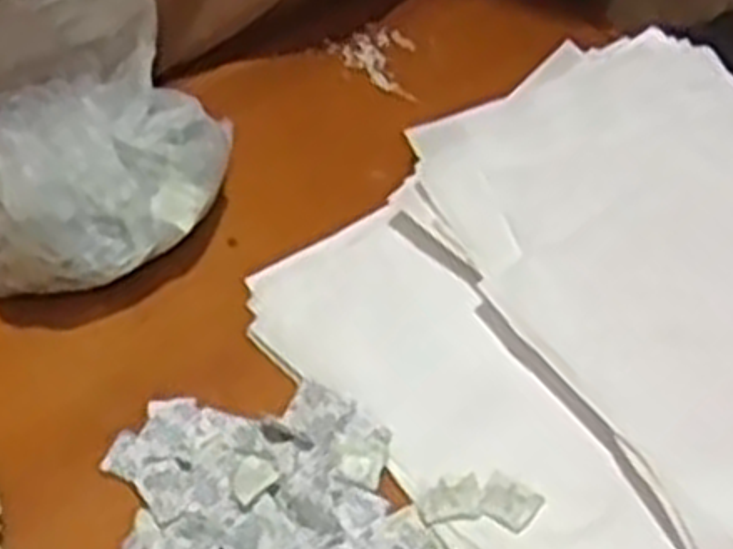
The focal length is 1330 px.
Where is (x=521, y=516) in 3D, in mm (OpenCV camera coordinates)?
(92, 143, 789)

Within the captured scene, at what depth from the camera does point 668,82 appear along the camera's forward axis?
987 mm

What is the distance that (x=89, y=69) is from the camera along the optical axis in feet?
2.964

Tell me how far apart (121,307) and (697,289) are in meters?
0.380

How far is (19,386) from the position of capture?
841mm

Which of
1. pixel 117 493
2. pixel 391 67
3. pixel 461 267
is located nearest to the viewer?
pixel 117 493

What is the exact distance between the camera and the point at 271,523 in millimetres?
767

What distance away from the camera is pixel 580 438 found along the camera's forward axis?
0.822 m

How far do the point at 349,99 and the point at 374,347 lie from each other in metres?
0.235

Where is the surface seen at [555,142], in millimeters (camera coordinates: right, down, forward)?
(132, -92, 936)

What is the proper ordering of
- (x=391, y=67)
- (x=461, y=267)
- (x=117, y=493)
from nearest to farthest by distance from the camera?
(x=117, y=493) → (x=461, y=267) → (x=391, y=67)

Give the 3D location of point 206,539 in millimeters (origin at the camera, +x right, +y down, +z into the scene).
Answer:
(-92, 153, 765)

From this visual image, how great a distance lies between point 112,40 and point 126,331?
20.2 cm

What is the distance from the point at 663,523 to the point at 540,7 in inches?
17.96

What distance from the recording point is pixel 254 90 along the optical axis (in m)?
1.008

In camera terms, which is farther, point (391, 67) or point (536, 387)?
point (391, 67)

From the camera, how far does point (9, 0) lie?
804 millimetres

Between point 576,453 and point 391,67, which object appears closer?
point 576,453

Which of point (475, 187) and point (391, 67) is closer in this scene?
point (475, 187)

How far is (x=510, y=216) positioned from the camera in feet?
2.944

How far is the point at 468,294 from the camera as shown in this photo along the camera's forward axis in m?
0.873

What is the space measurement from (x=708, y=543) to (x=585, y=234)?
0.226 m

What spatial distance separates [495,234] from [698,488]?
216mm
